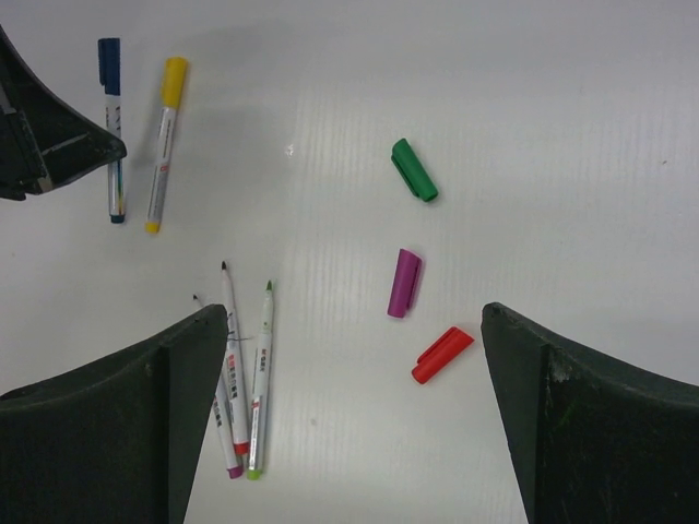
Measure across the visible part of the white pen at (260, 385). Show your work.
True size: about 13.4 cm
Edge pixels: (254, 480), (267, 281)
Apparent size = sqrt((267 - 254)^2 + (480 - 281)^2) = 199 px
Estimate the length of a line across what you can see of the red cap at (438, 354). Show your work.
True size: about 3.9 cm
Edge pixels: (414, 376), (463, 333)
Apparent size = sqrt((463 - 414)^2 + (376 - 333)^2) = 65 px
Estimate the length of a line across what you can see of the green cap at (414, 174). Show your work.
True size: about 4.2 cm
Edge pixels: (395, 144), (430, 200)
Apparent size = sqrt((430 - 395)^2 + (200 - 144)^2) = 66 px
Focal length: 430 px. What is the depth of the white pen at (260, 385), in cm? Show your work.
Distance = focal length * true size / apparent size = 430 * 13.4 / 199 = 29.0 cm
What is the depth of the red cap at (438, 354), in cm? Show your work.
Distance = focal length * true size / apparent size = 430 * 3.9 / 65 = 25.8 cm
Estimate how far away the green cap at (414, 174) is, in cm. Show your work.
Distance = focal length * true size / apparent size = 430 * 4.2 / 66 = 27.4 cm
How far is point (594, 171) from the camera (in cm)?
23.7
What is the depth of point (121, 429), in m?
0.083
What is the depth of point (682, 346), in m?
0.218
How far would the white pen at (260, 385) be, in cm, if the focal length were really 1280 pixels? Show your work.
Distance = focal length * true size / apparent size = 1280 * 13.4 / 199 = 86.2 cm
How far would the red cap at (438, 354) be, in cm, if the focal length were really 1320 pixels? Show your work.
Distance = focal length * true size / apparent size = 1320 * 3.9 / 65 = 79.2 cm
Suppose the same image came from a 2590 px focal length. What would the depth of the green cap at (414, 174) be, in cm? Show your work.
Distance = focal length * true size / apparent size = 2590 * 4.2 / 66 = 164.8 cm
